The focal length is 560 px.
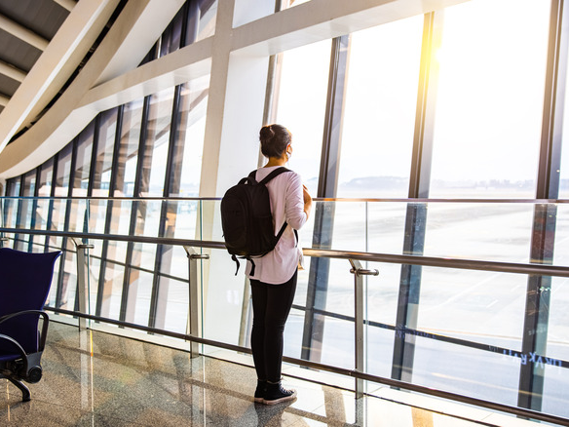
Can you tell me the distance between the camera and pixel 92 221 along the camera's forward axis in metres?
5.72

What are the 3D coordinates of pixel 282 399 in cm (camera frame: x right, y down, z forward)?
(-1, 107, 325)

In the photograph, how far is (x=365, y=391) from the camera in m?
3.45

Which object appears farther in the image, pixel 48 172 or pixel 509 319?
pixel 48 172

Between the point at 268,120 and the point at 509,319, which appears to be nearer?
the point at 509,319

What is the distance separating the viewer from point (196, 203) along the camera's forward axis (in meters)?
4.88

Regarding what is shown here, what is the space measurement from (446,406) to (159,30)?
1000 centimetres

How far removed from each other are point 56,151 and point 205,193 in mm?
8501

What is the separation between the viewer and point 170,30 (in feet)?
37.2

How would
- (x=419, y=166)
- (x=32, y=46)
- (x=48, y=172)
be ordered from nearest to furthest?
(x=419, y=166) < (x=32, y=46) < (x=48, y=172)

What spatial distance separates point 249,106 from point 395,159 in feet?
8.51

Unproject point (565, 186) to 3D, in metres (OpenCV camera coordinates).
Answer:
(2.43, -0.23, 4.88)

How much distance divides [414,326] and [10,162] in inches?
588

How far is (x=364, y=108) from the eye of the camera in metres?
6.72

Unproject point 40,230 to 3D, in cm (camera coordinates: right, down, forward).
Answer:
(-225, 16, 516)

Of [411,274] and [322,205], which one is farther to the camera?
[322,205]

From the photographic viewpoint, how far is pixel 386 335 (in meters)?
3.61

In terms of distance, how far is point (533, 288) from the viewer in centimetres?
315

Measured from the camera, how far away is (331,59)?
723cm

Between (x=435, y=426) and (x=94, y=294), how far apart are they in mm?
3675

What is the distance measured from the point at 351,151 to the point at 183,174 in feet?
13.2

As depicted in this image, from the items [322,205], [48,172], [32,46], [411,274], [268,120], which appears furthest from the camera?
[48,172]

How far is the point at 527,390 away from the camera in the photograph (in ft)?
9.93
